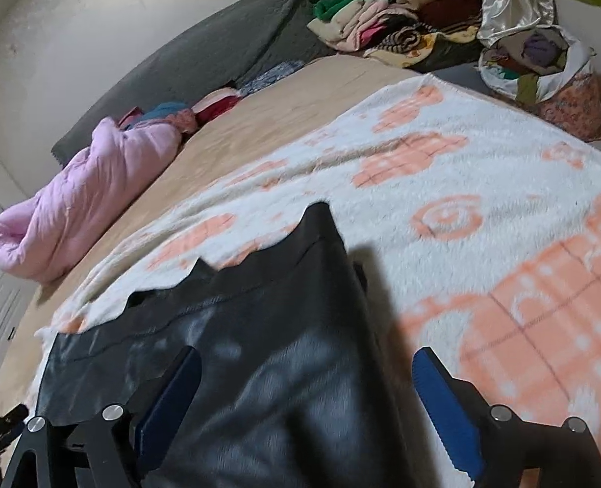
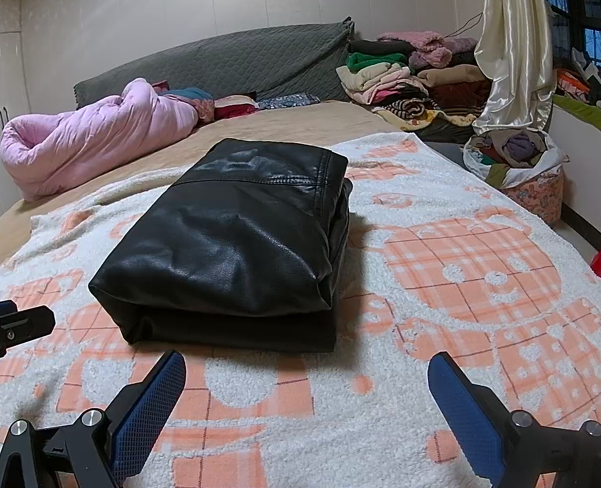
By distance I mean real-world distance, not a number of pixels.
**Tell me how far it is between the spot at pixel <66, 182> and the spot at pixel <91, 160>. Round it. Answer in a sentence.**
Measured in 3D, the distance from the spot at pixel <66, 182> to the spot at pixel <91, 160> is 14 centimeters.

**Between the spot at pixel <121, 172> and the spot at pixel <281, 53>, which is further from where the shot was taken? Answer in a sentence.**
Between the spot at pixel <281, 53> and the spot at pixel <121, 172>, the object deeper in the scene is the spot at pixel <281, 53>.

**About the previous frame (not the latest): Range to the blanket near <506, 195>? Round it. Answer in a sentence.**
The blanket near <506, 195> lies at roughly 22 centimeters from the camera.

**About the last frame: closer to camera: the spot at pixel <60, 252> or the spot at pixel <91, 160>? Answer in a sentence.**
Comparing the spot at pixel <60, 252> and the spot at pixel <91, 160>, the smaller distance from the camera belongs to the spot at pixel <60, 252>.

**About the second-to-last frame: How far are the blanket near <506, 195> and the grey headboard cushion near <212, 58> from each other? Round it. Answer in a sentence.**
The straight-line distance between the blanket near <506, 195> and the grey headboard cushion near <212, 58> is 184 centimeters.

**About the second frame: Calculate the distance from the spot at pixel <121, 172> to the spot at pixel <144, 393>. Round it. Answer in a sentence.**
The spot at pixel <121, 172> and the spot at pixel <144, 393> sit about 103 centimeters from each other.

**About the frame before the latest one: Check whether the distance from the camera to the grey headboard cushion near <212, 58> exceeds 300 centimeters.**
No.

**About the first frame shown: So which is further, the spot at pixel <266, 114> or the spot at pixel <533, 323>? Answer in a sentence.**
Measured from the camera, the farther of the spot at pixel <266, 114> and the spot at pixel <533, 323> is the spot at pixel <266, 114>.

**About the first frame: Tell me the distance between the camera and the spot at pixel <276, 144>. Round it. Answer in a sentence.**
Along the camera's viewing axis, the spot at pixel <276, 144> is 59 centimeters out.

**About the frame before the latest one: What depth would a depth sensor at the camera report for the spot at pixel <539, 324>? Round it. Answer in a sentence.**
The depth of the spot at pixel <539, 324> is 13 centimeters.

